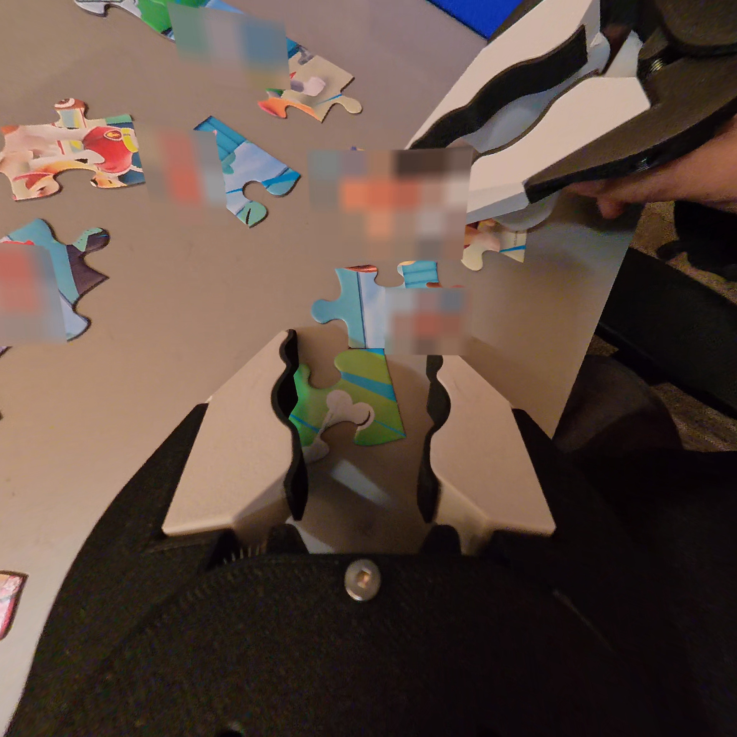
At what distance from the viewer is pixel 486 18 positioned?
0.212 metres

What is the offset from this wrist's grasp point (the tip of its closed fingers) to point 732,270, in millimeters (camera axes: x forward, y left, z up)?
(30, -215, 43)

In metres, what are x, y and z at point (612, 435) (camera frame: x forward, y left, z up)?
(0.244, -0.192, -0.053)

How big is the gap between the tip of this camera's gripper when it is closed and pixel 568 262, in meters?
0.136

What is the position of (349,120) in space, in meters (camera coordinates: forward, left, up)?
(0.188, 0.012, 0.151)

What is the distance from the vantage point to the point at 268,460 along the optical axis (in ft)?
0.246

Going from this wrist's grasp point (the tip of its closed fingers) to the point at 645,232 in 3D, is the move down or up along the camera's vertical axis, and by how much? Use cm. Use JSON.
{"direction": "up", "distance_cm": 50.2}

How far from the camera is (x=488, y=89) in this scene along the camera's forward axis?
0.456ft

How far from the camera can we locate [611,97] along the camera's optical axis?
4.30 inches

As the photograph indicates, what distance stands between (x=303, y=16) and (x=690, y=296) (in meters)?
0.362

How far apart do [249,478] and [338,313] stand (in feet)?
0.340

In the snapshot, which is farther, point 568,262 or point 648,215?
point 648,215

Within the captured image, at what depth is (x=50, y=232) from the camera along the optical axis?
145 mm

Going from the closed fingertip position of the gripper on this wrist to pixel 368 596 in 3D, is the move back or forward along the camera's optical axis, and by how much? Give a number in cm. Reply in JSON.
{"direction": "back", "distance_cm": 10.1}

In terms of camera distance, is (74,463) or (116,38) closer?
(74,463)

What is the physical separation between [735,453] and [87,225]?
38.4 cm

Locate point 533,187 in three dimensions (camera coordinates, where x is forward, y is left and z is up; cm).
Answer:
(12.5, -6.7, 7.3)

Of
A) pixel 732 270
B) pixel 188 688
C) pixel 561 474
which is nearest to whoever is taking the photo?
pixel 188 688

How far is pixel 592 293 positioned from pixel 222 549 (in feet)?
0.724

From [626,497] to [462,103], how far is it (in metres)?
0.226

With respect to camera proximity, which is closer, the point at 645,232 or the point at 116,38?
the point at 116,38

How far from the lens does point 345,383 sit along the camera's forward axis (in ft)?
0.493

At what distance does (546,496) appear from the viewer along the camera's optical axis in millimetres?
67

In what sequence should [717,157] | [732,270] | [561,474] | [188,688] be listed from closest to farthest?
[188,688], [561,474], [717,157], [732,270]

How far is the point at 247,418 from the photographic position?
87 millimetres

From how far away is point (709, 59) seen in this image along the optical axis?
9.5 cm
